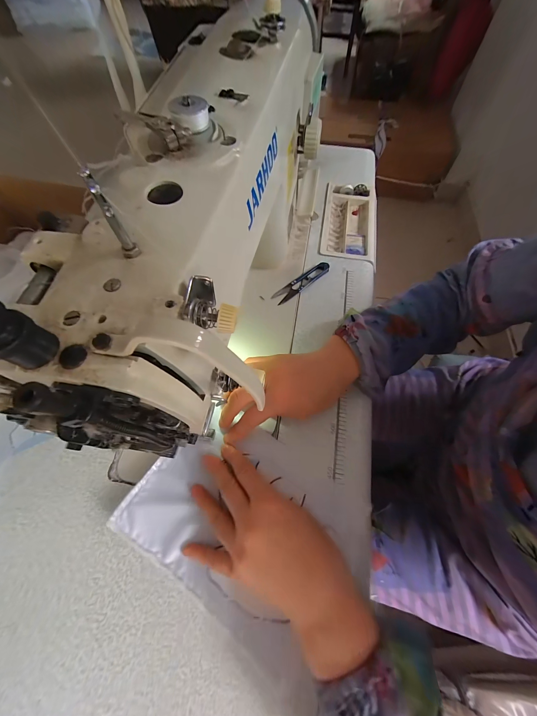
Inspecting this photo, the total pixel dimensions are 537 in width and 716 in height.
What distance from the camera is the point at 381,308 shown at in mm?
329

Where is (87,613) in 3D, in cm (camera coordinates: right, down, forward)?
(-16.8, 23.8, 24.7)

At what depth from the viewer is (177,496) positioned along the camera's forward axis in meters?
0.282

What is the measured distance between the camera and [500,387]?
27.2cm

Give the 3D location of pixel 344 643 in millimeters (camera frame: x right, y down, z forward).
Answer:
(54, 199, 176)

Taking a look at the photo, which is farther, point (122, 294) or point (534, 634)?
point (534, 634)

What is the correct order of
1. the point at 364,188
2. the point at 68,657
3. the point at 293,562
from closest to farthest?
1. the point at 293,562
2. the point at 68,657
3. the point at 364,188

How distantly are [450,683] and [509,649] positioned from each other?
37.9 centimetres

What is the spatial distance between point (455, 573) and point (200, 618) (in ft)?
1.189

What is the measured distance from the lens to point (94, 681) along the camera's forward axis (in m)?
0.228

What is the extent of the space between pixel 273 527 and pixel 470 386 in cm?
43.4

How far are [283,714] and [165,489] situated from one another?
0.697 ft

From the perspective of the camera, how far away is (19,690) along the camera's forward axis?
0.742ft

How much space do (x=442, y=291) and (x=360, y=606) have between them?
34.1 centimetres

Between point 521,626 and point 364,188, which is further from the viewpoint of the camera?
point 364,188

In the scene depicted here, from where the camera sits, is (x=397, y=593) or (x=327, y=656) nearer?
(x=327, y=656)

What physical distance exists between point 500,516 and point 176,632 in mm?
317

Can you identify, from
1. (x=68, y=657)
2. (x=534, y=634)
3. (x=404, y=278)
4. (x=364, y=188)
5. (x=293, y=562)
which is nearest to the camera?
(x=293, y=562)

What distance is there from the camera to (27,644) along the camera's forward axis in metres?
0.239

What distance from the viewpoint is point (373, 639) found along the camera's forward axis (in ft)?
0.578

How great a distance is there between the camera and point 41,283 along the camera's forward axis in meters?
0.155

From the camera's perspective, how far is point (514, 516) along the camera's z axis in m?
0.213

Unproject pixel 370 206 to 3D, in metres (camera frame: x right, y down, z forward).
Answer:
(0.192, -0.281, 0.476)
